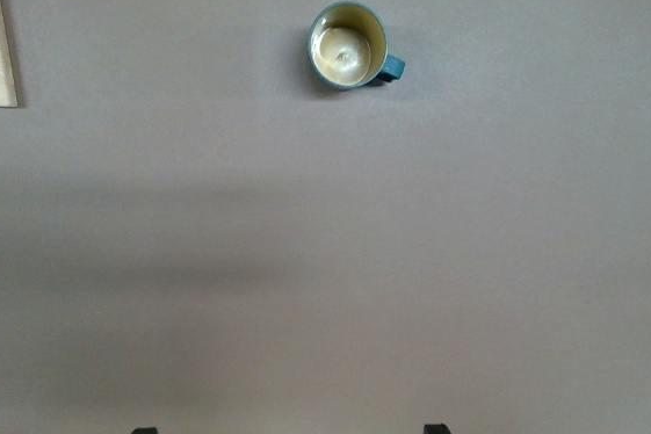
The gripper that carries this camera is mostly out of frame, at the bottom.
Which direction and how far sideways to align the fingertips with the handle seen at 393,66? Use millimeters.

It comes to 91 mm right.

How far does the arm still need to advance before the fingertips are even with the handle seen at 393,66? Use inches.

Roughly 13.8 in ahead of the tips.

